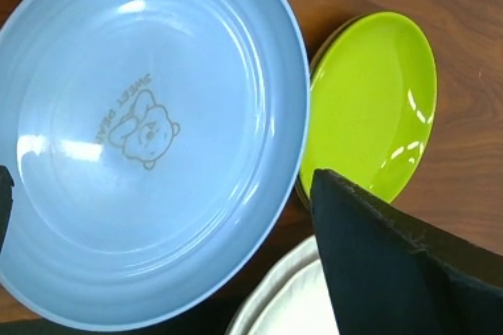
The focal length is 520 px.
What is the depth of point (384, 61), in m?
0.38
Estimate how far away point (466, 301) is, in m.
0.07
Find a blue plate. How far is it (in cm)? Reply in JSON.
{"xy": [140, 99], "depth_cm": 26.4}
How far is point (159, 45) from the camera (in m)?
0.26
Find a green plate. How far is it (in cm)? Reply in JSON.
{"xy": [372, 103], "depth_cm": 38.7}
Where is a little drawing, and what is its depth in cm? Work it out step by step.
Location: (146, 133)
Opposite edges: (127, 157), (163, 106)
Size in the image = √((163 - 127)² + (157 - 106)²) = 62 px
Actual size ≈ 3.2 cm
Distance = focal length · actual size / size in the image = 520 · 3.2 / 62 = 26.8 cm
